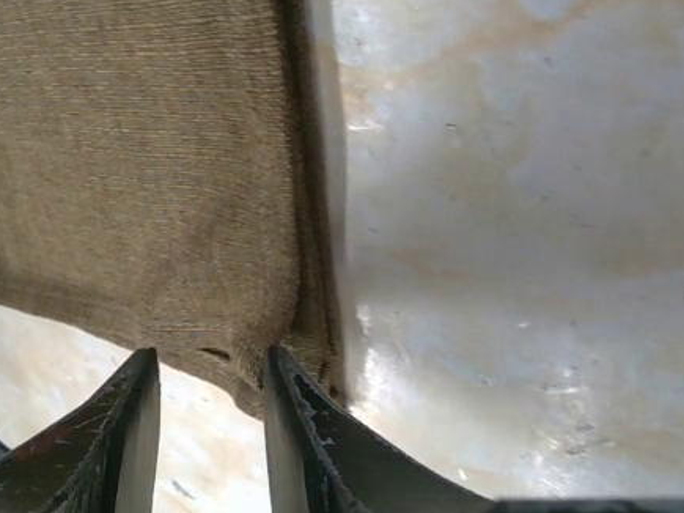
Q1. What's the distance from my viewpoint to pixel (x=330, y=142) in centimeters? Return JSON.
A1. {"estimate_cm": 13.3}

Q2. What's the distance from my viewpoint to pixel (x=592, y=397) in centimeters? Return JSON.
A2. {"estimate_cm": 13.1}

Q3. nearer the camera? pixel (x=318, y=114) or pixel (x=21, y=306)
Return JSON.
A3. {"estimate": "pixel (x=318, y=114)"}

Q4. Distance of pixel (x=181, y=142) from camera < 7 centimetres? Return JSON.
A4. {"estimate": false}

Q5. what's the real distance pixel (x=21, y=306) to pixel (x=592, y=397)
(Unit: centimeters) Return JSON.
A5. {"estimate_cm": 18.8}

Q6. Depth order question: does pixel (x=658, y=301) come after pixel (x=175, y=224) going away from the camera? Return JSON.
A6. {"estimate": false}

Q7. Length of the straight line joining pixel (x=318, y=114) and pixel (x=175, y=224) in centimeters? Return JSON.
A7. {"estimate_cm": 5.3}

